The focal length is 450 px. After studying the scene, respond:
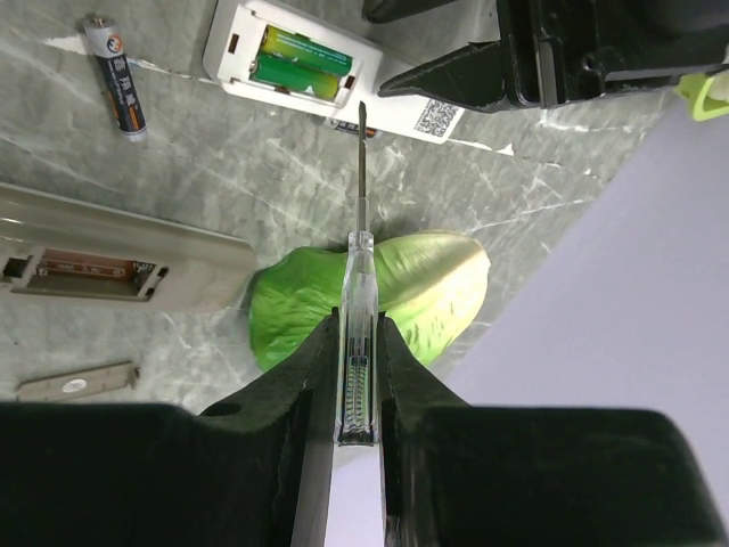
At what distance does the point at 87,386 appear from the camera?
0.26 meters

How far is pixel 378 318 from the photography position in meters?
0.14

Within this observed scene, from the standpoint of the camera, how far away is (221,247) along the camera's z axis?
23.1cm

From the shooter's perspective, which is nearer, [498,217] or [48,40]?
[48,40]

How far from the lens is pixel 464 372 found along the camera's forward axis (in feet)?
2.59

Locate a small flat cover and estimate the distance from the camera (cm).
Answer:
(75, 382), 25.2 cm

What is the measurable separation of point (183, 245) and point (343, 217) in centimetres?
11.4

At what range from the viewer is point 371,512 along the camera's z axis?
30.71 inches

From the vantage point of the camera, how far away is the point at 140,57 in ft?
0.53

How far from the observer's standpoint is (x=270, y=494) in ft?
0.19

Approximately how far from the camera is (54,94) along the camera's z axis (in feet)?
0.51

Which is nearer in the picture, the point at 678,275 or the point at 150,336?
the point at 150,336

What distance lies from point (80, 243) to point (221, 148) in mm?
72

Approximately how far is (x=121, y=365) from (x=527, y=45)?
26.7 cm

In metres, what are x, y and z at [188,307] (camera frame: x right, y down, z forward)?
(-0.097, 0.019, 0.235)

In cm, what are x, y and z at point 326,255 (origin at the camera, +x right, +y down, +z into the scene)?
(-3.0, -1.0, 29.4)

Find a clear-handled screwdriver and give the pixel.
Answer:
(359,262)

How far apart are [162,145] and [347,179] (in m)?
0.11

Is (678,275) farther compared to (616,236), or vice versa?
(616,236)
